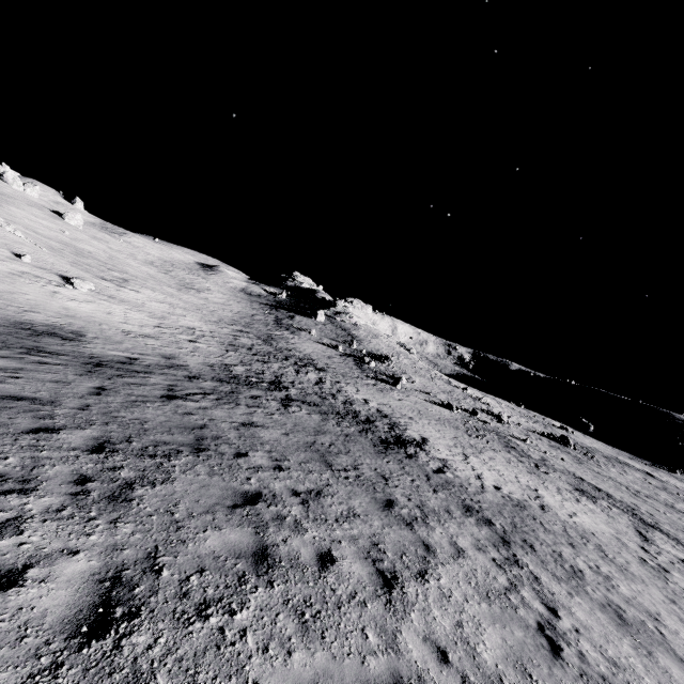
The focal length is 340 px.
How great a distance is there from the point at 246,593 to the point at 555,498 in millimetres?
20910

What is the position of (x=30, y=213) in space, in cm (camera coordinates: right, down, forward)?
(-4478, -1851, 4916)

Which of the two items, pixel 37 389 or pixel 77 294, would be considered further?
pixel 77 294

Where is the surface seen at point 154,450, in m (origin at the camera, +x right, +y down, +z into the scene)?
(-4.10, 2.37, 7.47)

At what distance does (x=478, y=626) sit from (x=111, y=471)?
6.65 m

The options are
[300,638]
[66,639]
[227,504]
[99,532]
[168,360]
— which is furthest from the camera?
[168,360]

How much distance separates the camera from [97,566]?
389cm

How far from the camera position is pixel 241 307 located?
70625 mm

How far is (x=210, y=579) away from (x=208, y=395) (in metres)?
11.1

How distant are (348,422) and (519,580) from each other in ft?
40.1

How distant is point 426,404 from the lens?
132 ft

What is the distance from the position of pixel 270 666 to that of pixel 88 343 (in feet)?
58.8

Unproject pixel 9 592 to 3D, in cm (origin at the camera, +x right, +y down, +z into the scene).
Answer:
(-312, 235, 320)

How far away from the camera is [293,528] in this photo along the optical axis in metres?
6.29

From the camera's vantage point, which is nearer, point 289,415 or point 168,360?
point 289,415

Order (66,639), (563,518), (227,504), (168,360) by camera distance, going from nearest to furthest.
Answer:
(66,639)
(227,504)
(563,518)
(168,360)

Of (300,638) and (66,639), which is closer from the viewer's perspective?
(66,639)

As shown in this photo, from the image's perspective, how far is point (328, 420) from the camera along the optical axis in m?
18.2

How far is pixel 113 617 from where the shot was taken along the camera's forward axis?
3367 mm

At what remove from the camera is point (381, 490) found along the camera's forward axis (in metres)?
10.2

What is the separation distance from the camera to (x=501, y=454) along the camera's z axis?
27422 mm

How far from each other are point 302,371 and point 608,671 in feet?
93.6

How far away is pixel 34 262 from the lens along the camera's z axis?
85.6 feet
